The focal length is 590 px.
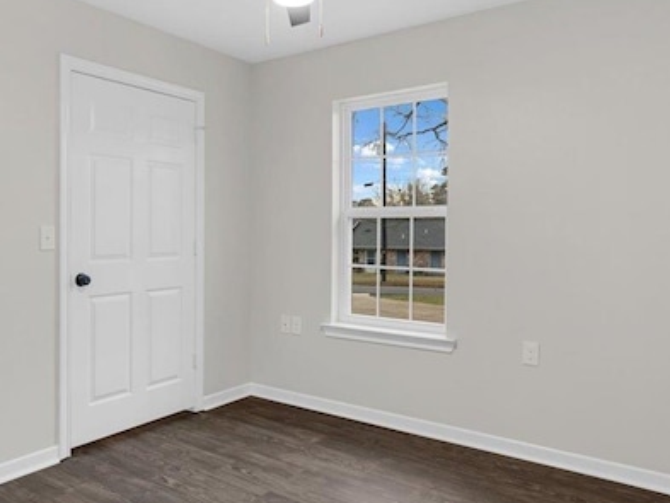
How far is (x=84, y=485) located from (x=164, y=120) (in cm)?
213

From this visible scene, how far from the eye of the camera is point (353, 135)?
399 cm

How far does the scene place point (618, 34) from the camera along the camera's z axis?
9.87ft

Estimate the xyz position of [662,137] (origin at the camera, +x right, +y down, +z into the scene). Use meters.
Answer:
(1.52, -0.54, 2.93)

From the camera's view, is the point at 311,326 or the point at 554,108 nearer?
the point at 554,108

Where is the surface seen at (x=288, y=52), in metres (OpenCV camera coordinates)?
(-0.33, -1.38, 4.01)

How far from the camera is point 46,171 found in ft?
9.45

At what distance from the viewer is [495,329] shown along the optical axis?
11.1ft

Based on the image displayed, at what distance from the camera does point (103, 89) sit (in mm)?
3180

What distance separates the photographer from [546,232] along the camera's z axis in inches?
127

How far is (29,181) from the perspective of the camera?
9.20 ft

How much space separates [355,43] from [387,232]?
49.0 inches

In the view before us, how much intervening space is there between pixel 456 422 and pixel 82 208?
2.45 meters

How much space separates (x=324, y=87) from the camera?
394cm

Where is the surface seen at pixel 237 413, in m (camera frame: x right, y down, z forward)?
(-0.66, 1.08, 3.88)

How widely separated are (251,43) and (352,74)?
69 cm

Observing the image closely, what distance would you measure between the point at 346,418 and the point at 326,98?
2.12m

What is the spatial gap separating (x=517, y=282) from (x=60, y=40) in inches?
109

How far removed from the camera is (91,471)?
2.87 m

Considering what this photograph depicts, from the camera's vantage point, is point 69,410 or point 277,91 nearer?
point 69,410

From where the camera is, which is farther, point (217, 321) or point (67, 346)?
point (217, 321)
